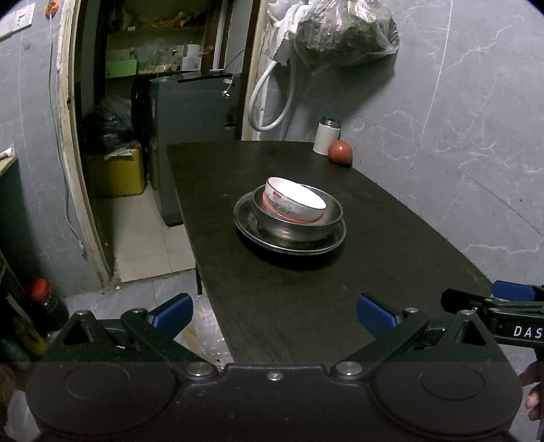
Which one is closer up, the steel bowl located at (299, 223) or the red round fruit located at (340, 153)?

The steel bowl.

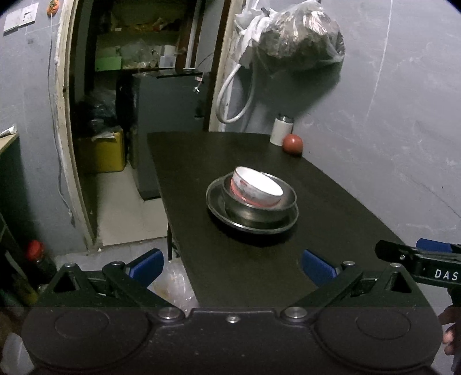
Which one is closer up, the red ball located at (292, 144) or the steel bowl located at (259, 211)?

The steel bowl.

